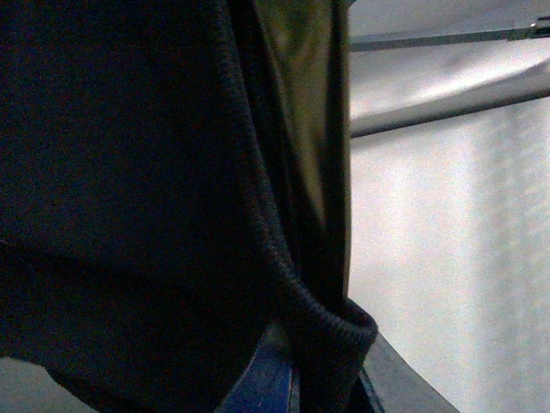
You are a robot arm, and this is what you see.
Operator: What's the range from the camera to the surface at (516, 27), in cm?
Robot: Somewhere near 80.1 cm.
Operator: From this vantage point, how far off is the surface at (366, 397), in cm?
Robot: I'd say 6.1 cm.
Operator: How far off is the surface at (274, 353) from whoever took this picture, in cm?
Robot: About 6.8 cm from the camera.
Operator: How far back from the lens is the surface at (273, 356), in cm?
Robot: The surface at (273, 356) sits about 6.7 cm away.
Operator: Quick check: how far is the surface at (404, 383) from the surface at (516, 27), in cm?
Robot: I get 103.0 cm.
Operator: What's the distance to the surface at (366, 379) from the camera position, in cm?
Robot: It's roughly 6.3 cm from the lens.
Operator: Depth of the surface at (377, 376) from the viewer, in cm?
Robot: Maybe 6.3 cm.
